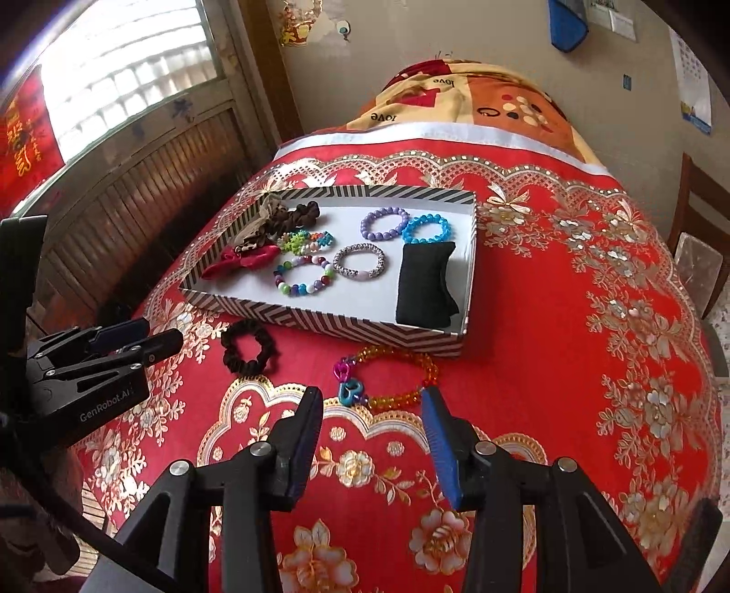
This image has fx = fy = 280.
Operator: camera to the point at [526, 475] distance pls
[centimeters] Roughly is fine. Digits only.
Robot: 7
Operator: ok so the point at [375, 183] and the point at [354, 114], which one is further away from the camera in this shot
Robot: point at [354, 114]
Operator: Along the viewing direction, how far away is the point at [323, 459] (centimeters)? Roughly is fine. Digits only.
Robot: 19
